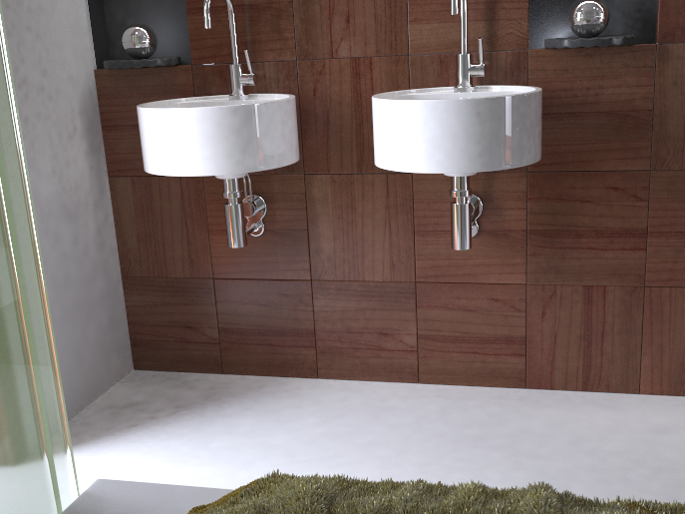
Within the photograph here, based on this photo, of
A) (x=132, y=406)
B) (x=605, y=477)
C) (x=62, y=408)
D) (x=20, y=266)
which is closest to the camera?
(x=20, y=266)

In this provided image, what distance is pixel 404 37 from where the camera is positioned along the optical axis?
240cm

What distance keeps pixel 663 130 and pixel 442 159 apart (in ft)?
2.16

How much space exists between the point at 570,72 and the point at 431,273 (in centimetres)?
67

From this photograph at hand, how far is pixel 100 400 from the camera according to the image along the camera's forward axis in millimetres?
2652

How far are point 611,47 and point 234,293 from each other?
1.28m

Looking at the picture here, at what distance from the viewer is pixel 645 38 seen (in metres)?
2.35

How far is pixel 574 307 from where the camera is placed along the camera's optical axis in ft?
8.08

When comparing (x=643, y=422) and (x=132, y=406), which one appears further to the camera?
(x=132, y=406)

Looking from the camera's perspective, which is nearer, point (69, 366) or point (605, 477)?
point (605, 477)

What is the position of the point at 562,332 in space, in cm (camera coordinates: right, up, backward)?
(62, -21, -249)

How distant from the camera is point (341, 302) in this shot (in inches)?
104

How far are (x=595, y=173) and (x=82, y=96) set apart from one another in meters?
1.46

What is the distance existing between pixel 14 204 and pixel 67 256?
1499 millimetres

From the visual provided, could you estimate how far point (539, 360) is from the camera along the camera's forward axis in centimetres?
253

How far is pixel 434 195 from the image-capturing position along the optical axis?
8.15 ft

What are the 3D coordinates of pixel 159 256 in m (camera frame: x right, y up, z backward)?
(-0.57, 0.00, -2.75)

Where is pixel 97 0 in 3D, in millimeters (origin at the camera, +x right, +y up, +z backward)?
(-729, 760, -2678)

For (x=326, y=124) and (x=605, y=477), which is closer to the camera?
(x=605, y=477)

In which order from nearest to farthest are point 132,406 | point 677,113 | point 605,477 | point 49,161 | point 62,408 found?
point 62,408
point 605,477
point 677,113
point 49,161
point 132,406

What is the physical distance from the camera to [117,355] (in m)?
2.78

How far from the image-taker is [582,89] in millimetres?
2315

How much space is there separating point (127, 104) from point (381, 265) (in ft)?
2.93
